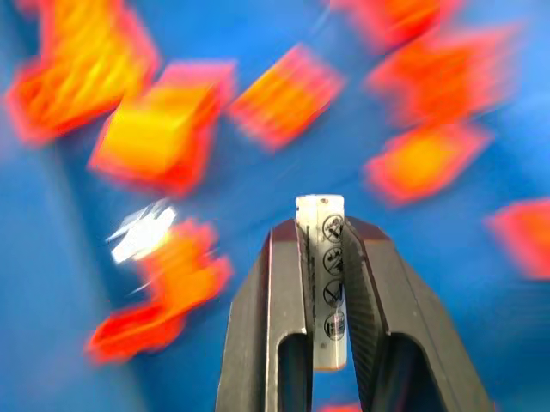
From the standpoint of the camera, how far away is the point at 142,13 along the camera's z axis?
180 mm

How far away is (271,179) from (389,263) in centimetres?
9.3

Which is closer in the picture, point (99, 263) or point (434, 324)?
point (434, 324)

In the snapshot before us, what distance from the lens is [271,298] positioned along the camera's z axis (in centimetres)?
6.5

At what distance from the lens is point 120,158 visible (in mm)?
143

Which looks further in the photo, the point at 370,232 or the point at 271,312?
the point at 370,232

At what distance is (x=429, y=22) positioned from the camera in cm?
16.9

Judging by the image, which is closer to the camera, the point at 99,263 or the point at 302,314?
the point at 302,314

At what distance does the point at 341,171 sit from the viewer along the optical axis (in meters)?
0.156

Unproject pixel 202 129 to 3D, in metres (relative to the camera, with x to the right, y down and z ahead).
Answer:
(-0.032, -0.036, 0.159)

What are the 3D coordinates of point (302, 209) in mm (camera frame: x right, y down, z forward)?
(9, 1, 98)

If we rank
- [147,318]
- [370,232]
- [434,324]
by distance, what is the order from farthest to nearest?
[147,318]
[370,232]
[434,324]

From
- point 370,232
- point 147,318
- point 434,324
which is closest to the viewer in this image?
point 434,324

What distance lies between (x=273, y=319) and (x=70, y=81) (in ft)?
0.524

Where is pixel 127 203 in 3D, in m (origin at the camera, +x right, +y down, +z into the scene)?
(-0.063, -0.001, 0.149)

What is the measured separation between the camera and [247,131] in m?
0.161

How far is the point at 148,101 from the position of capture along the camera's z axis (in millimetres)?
152

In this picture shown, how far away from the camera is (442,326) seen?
0.060 meters

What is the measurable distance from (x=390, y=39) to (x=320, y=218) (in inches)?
4.92

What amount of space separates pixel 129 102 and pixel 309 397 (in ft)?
0.469

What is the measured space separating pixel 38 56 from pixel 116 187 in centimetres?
8.1

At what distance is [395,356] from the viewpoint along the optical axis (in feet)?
0.199

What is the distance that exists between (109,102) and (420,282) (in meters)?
0.153
